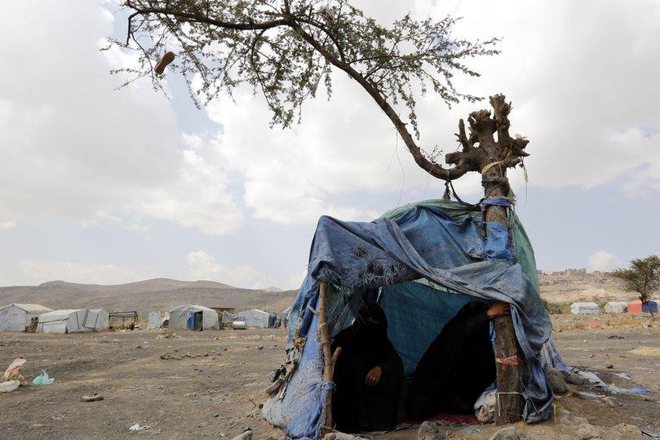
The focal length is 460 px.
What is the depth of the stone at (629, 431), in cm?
446.1
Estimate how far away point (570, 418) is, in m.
4.73
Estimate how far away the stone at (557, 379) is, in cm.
586.3
